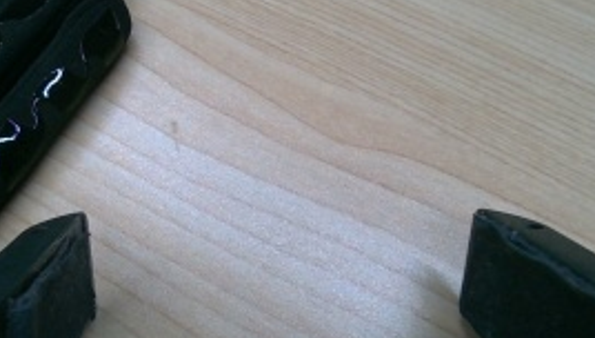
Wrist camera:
The surface at [318, 250] lies at a distance from the surface at [289, 327] of about 2 centimeters.
From the camera's viewpoint, the farther of the surface at [294, 314] and the surface at [245, 52] is the surface at [245, 52].
The surface at [589, 170] sits 14 centimeters from the camera.
From the lens, the surface at [289, 327] is about 10 centimeters away.
The distance of the surface at [422, 67] from the surface at [294, 314] is about 8 centimeters.
